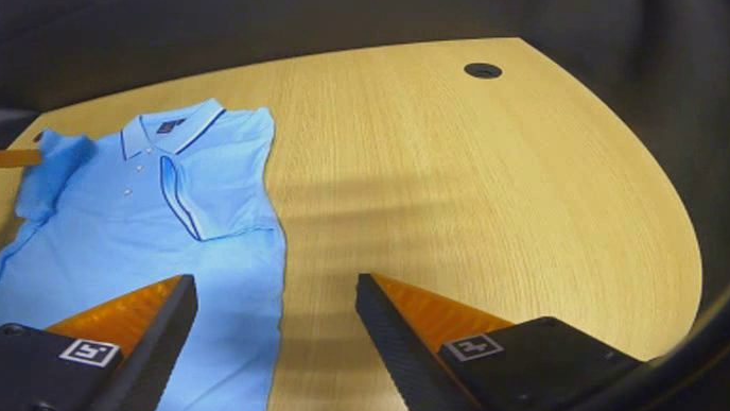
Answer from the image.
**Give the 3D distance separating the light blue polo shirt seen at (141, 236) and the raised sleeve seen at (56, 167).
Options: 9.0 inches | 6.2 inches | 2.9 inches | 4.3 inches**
9.0 inches

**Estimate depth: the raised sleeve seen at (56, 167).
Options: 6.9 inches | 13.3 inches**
13.3 inches

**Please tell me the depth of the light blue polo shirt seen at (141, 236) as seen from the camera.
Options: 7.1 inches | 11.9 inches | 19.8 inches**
11.9 inches

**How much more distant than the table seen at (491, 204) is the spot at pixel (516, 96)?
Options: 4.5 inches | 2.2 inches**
4.5 inches

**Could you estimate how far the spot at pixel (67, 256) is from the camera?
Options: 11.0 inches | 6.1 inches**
11.0 inches

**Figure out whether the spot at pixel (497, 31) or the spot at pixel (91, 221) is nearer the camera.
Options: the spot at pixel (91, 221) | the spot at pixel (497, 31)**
the spot at pixel (91, 221)

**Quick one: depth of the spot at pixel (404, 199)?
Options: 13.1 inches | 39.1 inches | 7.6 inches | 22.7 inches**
13.1 inches

